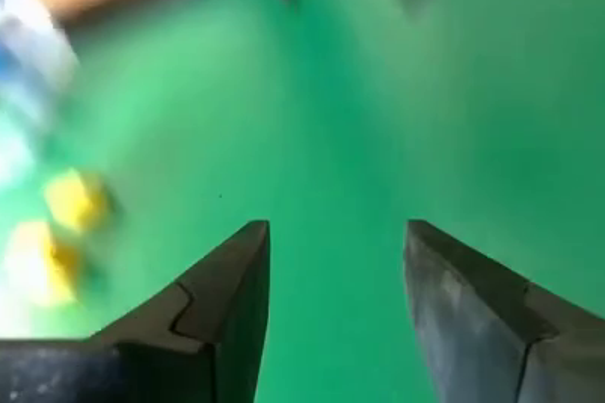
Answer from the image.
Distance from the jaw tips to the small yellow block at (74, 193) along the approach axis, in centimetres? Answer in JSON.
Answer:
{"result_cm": 23.7}
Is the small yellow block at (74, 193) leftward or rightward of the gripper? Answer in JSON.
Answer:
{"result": "left"}
